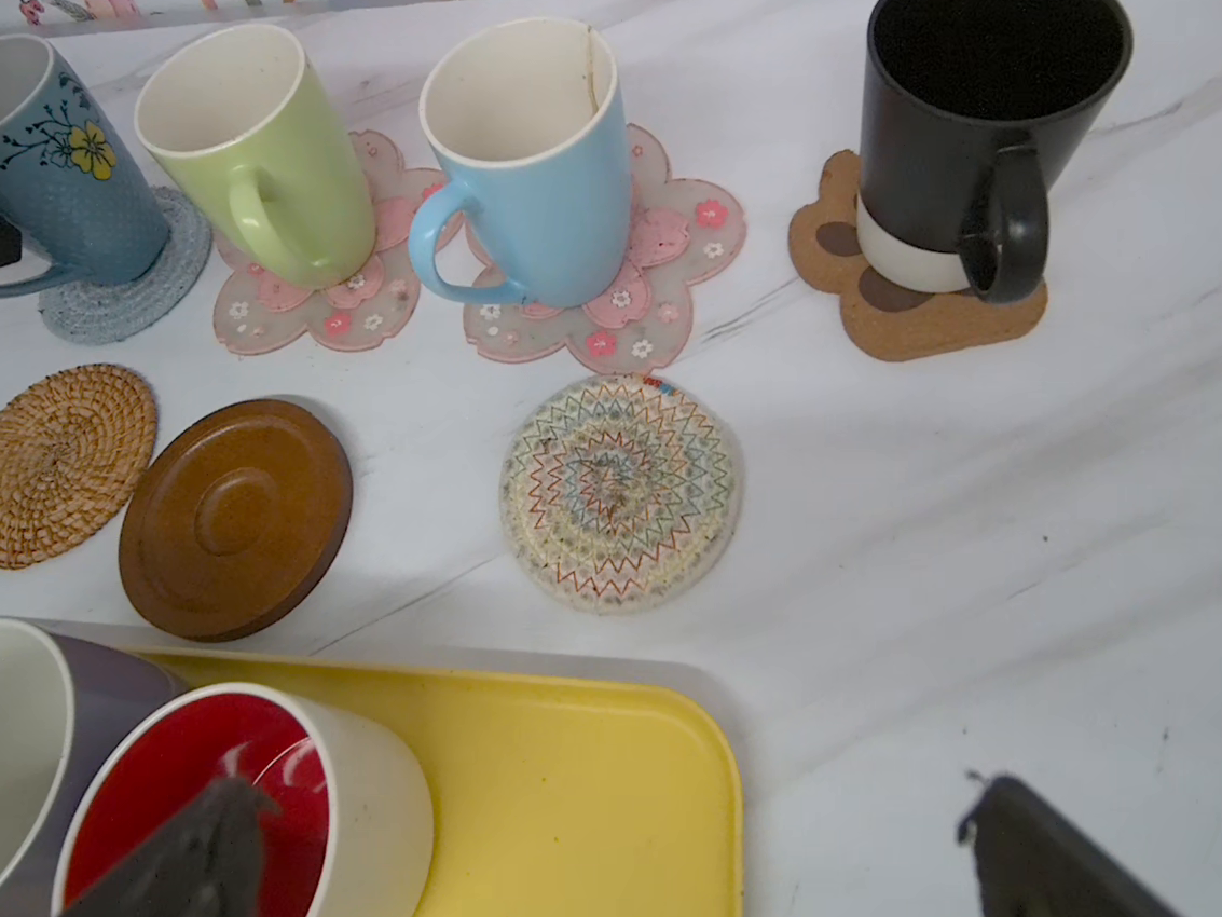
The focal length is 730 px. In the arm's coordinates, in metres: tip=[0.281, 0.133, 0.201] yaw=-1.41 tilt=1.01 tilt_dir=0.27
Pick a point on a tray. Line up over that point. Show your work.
Tray: pixel (585, 859)
Going straight down, the gripper lands at: (689, 844)
Gap right in the picture ≈ -0.037 m
Gap up in the picture ≈ -0.004 m
Picture right, in the arm's axes = (cos(yaw), sin(yaw)) = (cos(-1.41), sin(-1.41)) = (0.160, -0.987)
Picture up, in the arm's axes = (-sin(yaw), cos(yaw)) = (0.987, 0.160)
Move = gap right · picture right + gap up · picture up = -0.037 · (0.160, -0.987) + (-0.004) · (0.987, 0.160) = (-0.010, 0.036) m
Goal = tip + move = (0.281, 0.133) + (-0.010, 0.036) = (0.271, 0.169) m
Distance to move = √((-0.010)² + 0.036²) = 0.037 m
Already lined up (within 0.02 m)? 0.037 ≥ 0.02, so no
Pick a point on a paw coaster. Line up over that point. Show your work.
Paw coaster: pixel (922, 327)
Going straight down, the gripper lands at: (689, 844)
Gap right in the picture ≈ 0.118 m
Gap up in the picture ≈ 0.190 m
Picture right, in the arm's axes = (cos(yaw), sin(yaw)) = (cos(-1.41), sin(-1.41)) = (0.160, -0.987)
Picture up, in the arm's axes = (-sin(yaw), cos(yaw)) = (0.987, 0.160)
Move = gap right · picture right + gap up · picture up = 0.118 · (0.160, -0.987) + 0.190 · (0.987, 0.160) = (0.206, -0.086) m
Goal = tip + move = (0.281, 0.133) + (0.206, -0.086) = (0.487, 0.047) m
Distance to move = √(0.206² + (-0.086)²) = 0.223 m
Already lined up (within 0.02 m)? 0.223 ≥ 0.02, so no
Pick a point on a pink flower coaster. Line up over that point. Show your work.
Pink flower coaster: pixel (371, 288)
Going straight down, the gripper lands at: (689, 844)
Gap right in the picture ≈ -0.158 m
Gap up in the picture ≈ 0.251 m
Picture right, in the arm's axes = (cos(yaw), sin(yaw)) = (cos(-1.41), sin(-1.41)) = (0.160, -0.987)
Picture up, in the arm's axes = (-sin(yaw), cos(yaw)) = (0.987, 0.160)
Move = gap right · picture right + gap up · picture up = -0.158 · (0.160, -0.987) + 0.251 · (0.987, 0.160) = (0.222, 0.196) m
Goal = tip + move = (0.281, 0.133) + (0.222, 0.196) = (0.503, 0.329) m
Distance to move = √(0.222² + 0.196²) = 0.296 m
Already lined up (within 0.02 m)? 0.296 ≥ 0.02, so no
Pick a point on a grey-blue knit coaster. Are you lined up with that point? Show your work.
Grey-blue knit coaster: pixel (148, 288)
Going straight down, the gripper lands at: (689, 844)
Gap right in the picture ≈ -0.294 m
Gap up in the picture ≈ 0.265 m
Picture right, in the arm's axes = (cos(yaw), sin(yaw)) = (cos(-1.41), sin(-1.41)) = (0.160, -0.987)
Picture up, in the arm's axes = (-sin(yaw), cos(yaw)) = (0.987, 0.160)
Move = gap right · picture right + gap up · picture up = -0.294 · (0.160, -0.987) + 0.265 · (0.987, 0.160) = (0.215, 0.333) m
Goal = tip + move = (0.281, 0.133) + (0.215, 0.333) = (0.496, 0.466) m
Distance to move = √(0.215² + 0.333²) = 0.396 m
Lined up (within 0.02 m)? 0.396 ≥ 0.02, so no
